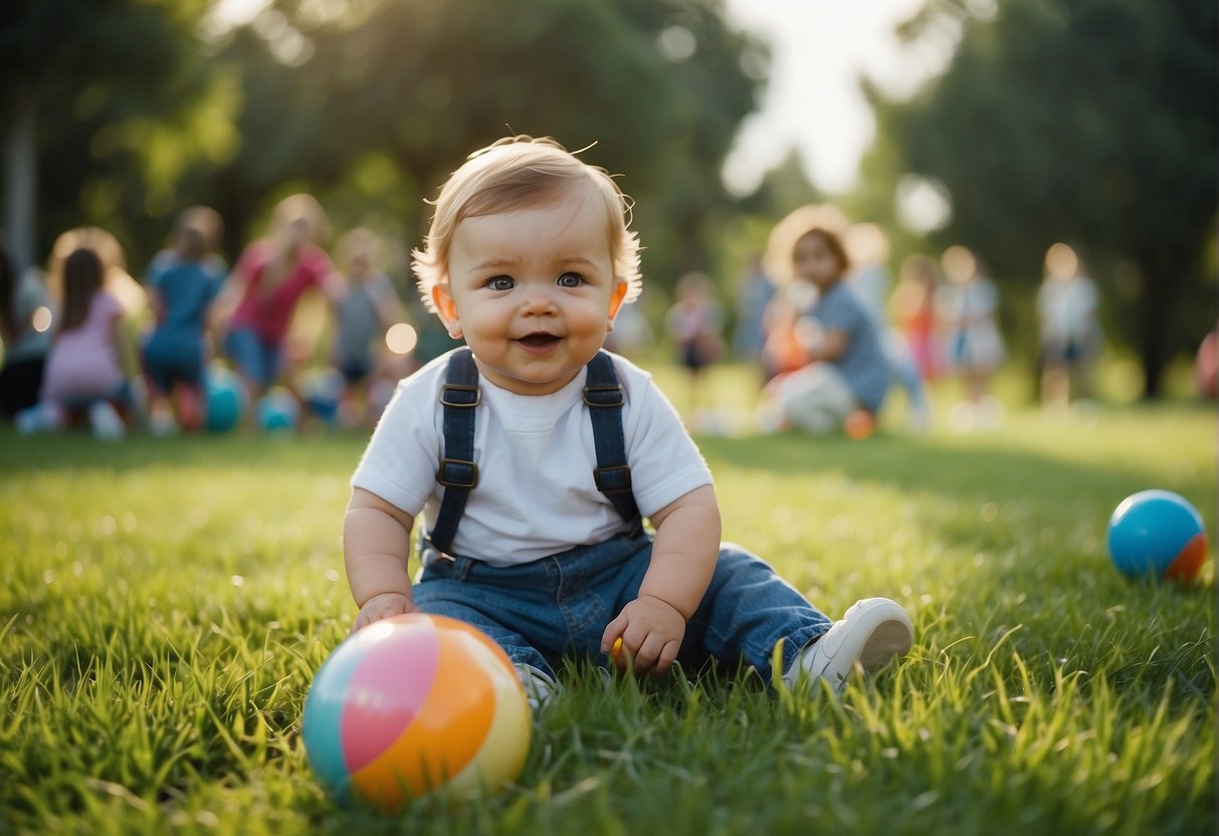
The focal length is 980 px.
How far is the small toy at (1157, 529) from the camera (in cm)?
321.7
